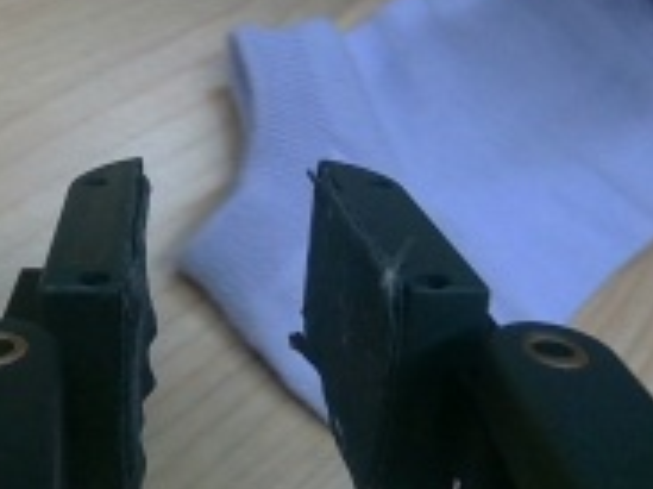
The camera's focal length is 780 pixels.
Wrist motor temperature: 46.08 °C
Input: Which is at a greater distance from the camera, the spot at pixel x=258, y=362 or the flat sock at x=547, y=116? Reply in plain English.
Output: In terms of distance to the camera, between the spot at pixel x=258, y=362 and the flat sock at x=547, y=116 the larger belongs to the flat sock at x=547, y=116.
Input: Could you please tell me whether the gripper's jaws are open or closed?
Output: Open
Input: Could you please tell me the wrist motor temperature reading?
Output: 46.08 °C
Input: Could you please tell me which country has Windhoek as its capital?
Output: Namibia
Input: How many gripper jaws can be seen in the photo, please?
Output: Two
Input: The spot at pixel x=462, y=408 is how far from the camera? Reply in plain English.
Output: The estimated depth of the spot at pixel x=462, y=408 from the camera is 83 millimeters.
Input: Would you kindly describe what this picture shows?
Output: A dark gripper is positioned over a pale bluish sock-like piece of fabric lying on a light wood-grain surface.
